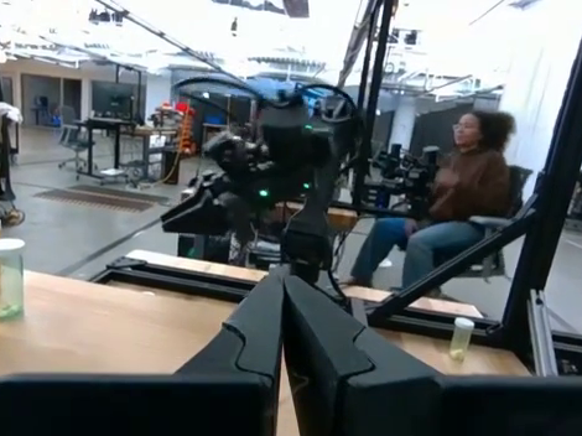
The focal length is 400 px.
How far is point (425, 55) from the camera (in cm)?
447.6
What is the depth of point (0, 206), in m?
3.818
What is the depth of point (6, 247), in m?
0.311
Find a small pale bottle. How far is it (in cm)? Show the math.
Pixel: (5, 248)
Edges: (5, 238), (5, 320)
Size in the image = 320 - 238 = 82 px
True size ≈ 6.7 cm
Depth = focal length · true size / size in the image = 400 · 6.7 / 82 = 32.7 cm
